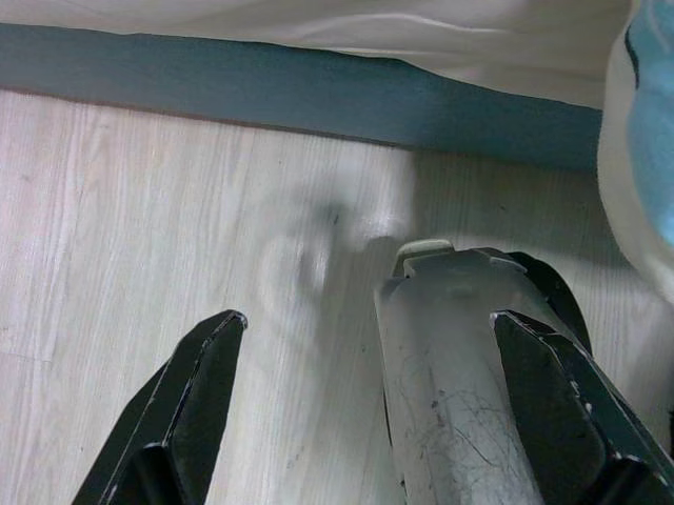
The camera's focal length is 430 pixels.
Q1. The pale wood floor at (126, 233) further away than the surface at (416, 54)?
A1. yes

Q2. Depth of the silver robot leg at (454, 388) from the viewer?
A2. approximately 12.2 centimeters

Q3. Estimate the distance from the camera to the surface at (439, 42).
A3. approximately 20.5 centimeters

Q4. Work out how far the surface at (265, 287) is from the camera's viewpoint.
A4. approximately 46.1 centimeters

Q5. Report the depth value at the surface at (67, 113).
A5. approximately 47.3 centimeters

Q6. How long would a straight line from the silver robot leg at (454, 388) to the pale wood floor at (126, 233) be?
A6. approximately 44.0 centimeters

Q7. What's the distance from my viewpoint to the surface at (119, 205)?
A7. approximately 46.9 centimeters

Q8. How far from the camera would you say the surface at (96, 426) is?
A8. approximately 47.4 centimeters

